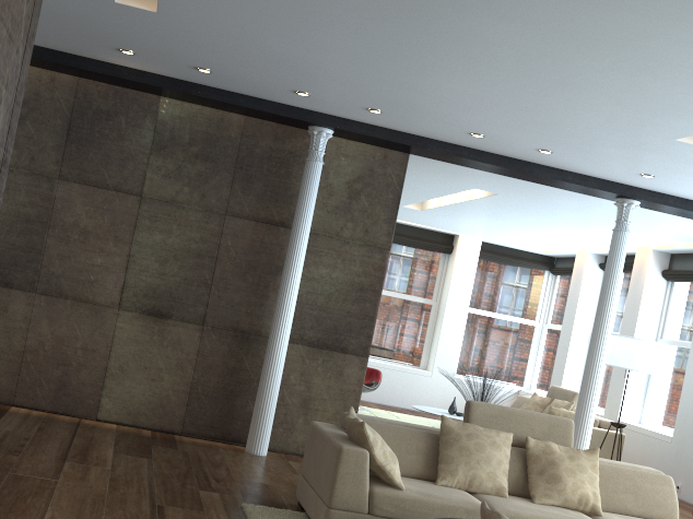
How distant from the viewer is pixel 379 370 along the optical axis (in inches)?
566

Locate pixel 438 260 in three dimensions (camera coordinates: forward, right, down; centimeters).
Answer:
(1647, 155, 2)

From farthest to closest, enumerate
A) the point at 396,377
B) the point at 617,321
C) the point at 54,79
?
the point at 396,377 → the point at 617,321 → the point at 54,79

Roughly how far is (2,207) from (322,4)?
13.3 feet

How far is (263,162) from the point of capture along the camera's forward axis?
341 inches

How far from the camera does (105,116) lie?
27.5ft

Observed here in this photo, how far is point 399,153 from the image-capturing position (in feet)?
29.3

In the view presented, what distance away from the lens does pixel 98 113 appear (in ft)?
27.4

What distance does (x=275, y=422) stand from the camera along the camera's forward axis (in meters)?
8.66

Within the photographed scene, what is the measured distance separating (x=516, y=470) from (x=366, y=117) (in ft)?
10.6

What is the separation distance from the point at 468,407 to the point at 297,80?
8.93ft

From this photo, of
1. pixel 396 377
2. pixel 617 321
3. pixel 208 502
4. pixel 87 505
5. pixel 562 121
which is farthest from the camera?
pixel 396 377

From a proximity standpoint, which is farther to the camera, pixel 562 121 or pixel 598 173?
pixel 598 173

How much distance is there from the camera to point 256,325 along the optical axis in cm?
863

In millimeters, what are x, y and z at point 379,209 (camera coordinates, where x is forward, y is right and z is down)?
(8881, 300, -455)

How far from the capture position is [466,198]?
39.5ft

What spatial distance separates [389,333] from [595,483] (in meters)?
9.83

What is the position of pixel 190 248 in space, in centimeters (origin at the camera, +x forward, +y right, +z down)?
(851, -138, -10)

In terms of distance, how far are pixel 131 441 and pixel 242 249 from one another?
1.98 m

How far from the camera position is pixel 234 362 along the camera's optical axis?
28.2 feet

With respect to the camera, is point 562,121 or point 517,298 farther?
point 517,298

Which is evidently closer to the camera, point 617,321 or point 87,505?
point 87,505

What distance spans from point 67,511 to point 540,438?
3224 millimetres
